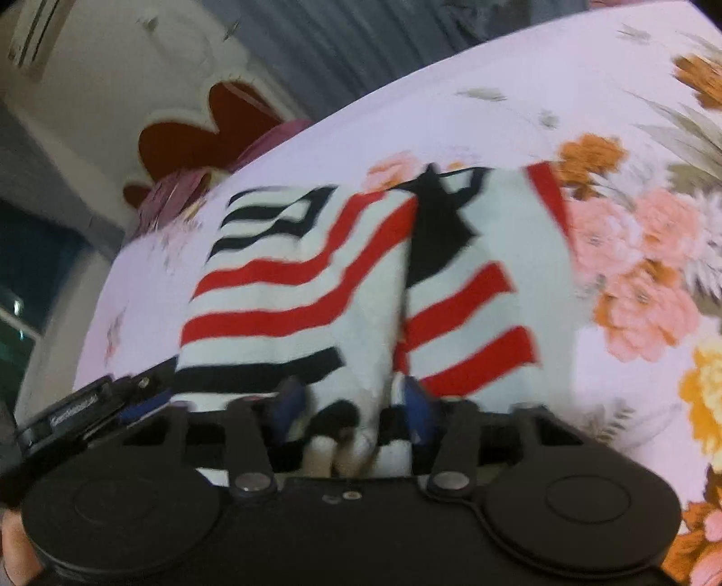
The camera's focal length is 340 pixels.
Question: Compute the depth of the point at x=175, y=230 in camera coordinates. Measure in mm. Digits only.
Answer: 564

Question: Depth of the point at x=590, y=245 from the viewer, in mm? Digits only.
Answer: 144

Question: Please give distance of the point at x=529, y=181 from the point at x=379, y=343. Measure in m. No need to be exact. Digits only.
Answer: 0.13

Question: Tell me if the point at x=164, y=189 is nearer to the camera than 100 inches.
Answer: Yep.

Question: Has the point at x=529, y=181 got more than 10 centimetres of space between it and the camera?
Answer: Yep.

